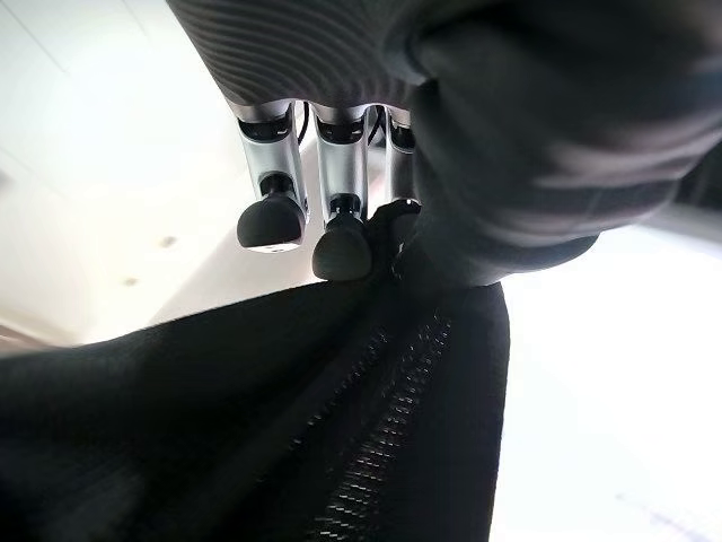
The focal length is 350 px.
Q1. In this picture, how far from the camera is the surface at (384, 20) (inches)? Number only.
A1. 2.1

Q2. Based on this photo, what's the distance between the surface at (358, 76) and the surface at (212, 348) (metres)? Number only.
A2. 0.065

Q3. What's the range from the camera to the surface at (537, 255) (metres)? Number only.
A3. 0.077

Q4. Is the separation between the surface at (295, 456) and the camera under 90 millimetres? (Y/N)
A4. Y

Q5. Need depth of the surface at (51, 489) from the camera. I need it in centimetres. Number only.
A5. 5.4

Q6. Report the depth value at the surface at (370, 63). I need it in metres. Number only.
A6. 0.064

